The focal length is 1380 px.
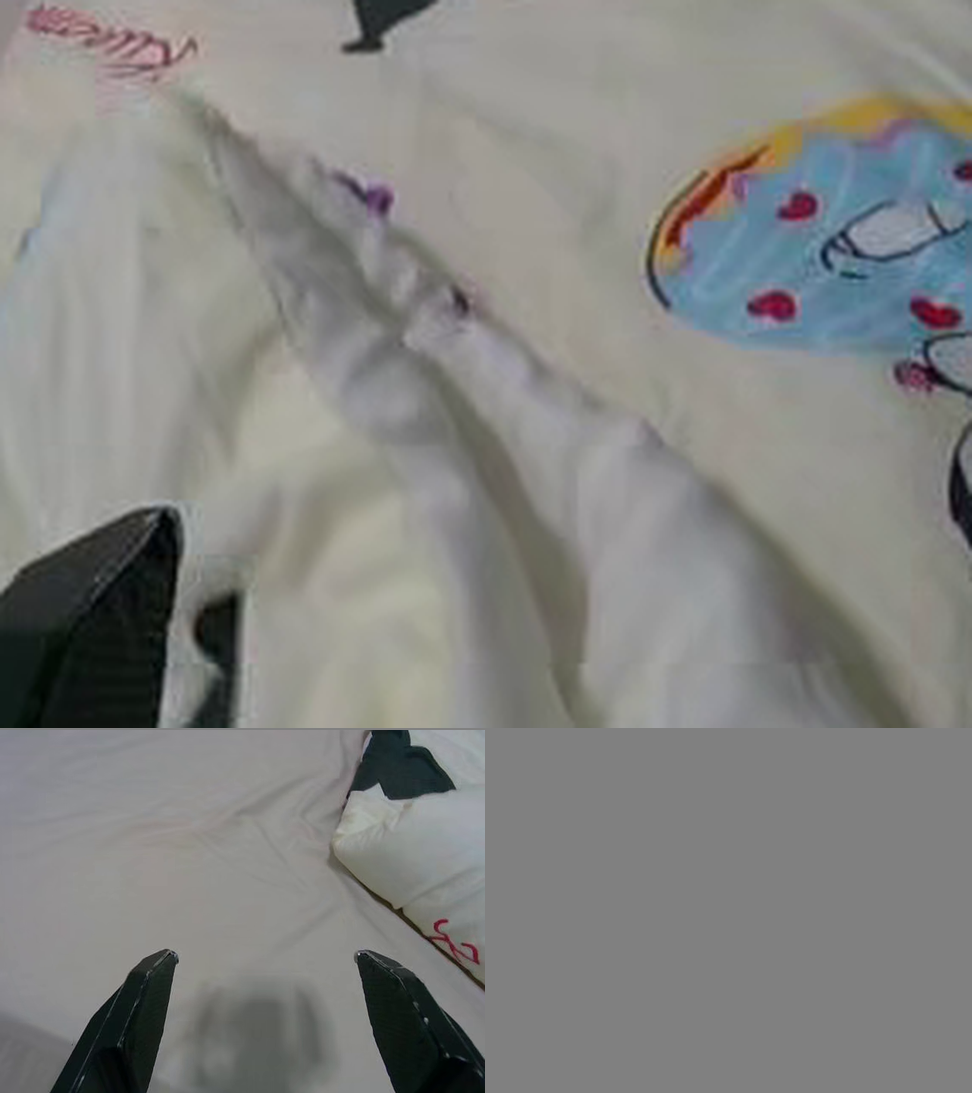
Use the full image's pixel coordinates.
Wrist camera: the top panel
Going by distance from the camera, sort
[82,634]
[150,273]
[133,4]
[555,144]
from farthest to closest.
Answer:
1. [133,4]
2. [555,144]
3. [150,273]
4. [82,634]

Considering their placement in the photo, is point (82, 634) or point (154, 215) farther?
point (154, 215)

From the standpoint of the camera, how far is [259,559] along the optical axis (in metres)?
0.285

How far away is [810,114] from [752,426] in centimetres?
14.2

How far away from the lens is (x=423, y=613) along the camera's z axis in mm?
257

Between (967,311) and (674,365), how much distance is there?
80mm

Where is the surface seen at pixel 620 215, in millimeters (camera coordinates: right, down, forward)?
(42, -46, 432)

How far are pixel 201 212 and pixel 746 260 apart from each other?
6.15 inches

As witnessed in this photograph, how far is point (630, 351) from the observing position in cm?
38.2

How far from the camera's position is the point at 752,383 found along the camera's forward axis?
0.360 meters

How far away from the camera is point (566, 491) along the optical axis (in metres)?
0.290

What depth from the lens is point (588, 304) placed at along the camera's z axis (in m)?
0.403

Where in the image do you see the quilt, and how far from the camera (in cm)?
(515, 358), 33.8 cm

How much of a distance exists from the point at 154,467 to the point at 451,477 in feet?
0.235

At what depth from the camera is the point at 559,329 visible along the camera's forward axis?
15.70 inches

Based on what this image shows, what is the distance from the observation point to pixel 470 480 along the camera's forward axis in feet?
0.937

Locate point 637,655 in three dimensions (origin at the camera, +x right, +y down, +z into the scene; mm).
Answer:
(27, 52, 243)

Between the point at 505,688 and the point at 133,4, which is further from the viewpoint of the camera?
the point at 133,4
